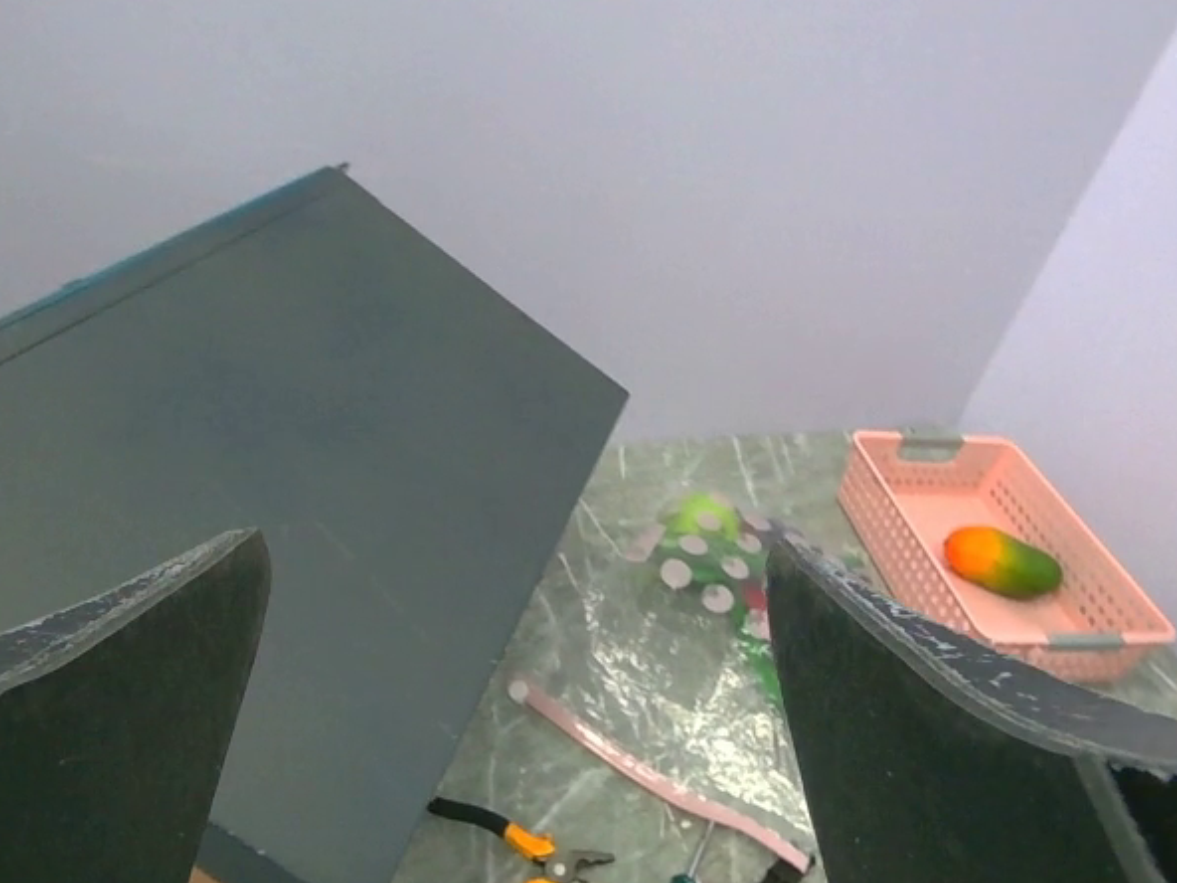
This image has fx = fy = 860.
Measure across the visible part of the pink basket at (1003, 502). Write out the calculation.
Physical span ≈ 32.0 cm
Opposite edges: (877, 432), (1096, 681)
Span in pixels = sqrt((1096 - 877)^2 + (681 - 432)^2) = 332 px
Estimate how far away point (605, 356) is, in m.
0.923
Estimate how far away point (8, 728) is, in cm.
7.8
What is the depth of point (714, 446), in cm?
102.7
